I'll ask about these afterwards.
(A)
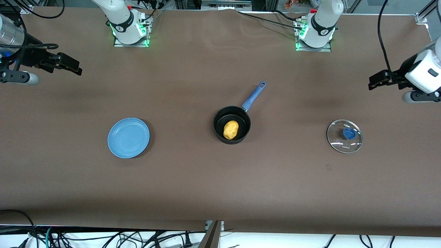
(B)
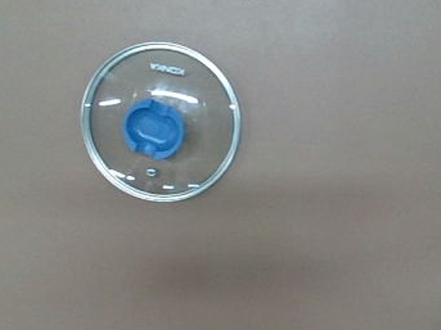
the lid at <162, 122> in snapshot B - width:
172 millimeters.
